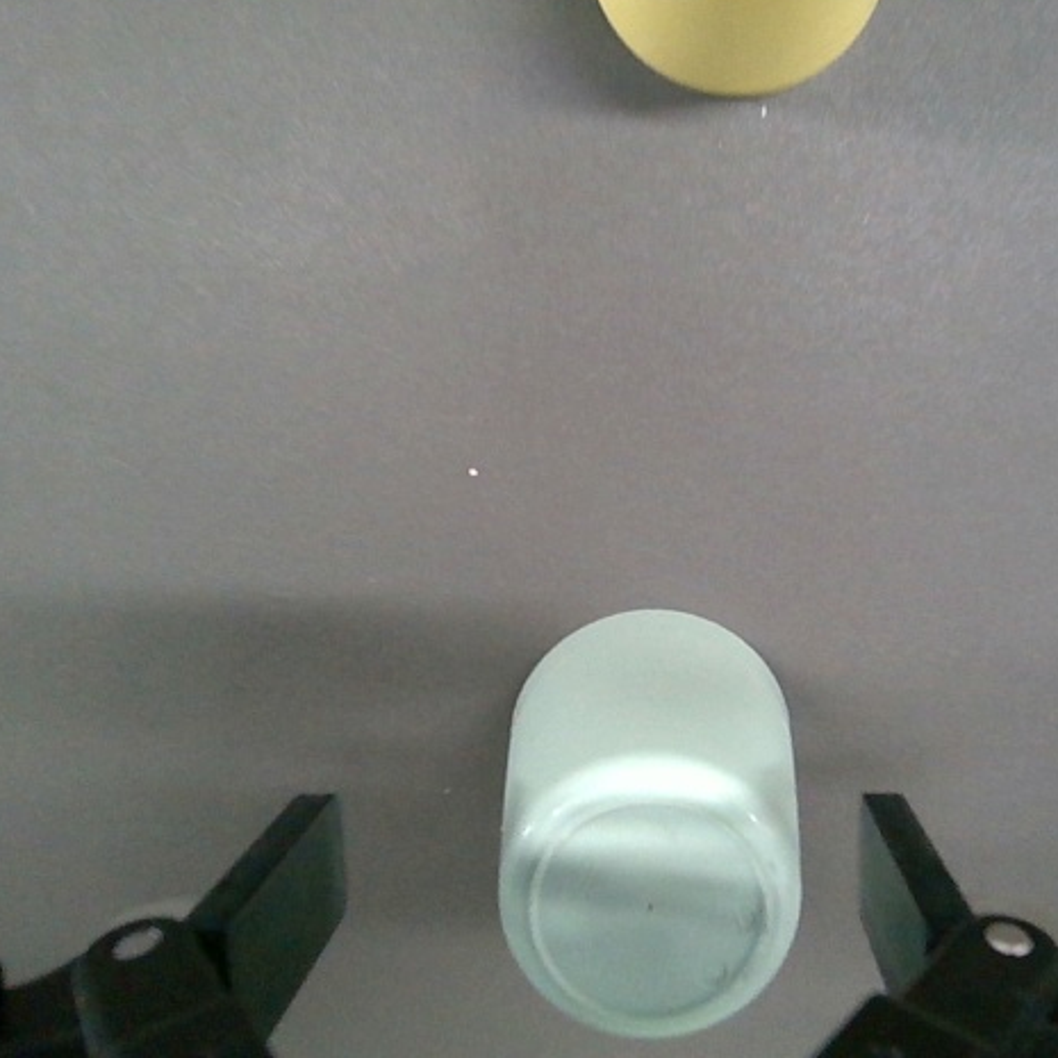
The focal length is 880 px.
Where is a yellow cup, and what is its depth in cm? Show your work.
Pixel: (717, 28)
Endpoints: (615, 30), (861, 30)
Span in the image = 861 − 615 = 246 px
True span ≈ 6.0 cm
Depth = focal length × true span / span in the image = 880 × 6.0 / 246 = 21.5 cm
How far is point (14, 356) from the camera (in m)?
0.23
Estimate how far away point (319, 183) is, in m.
0.23
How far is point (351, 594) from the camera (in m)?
0.24
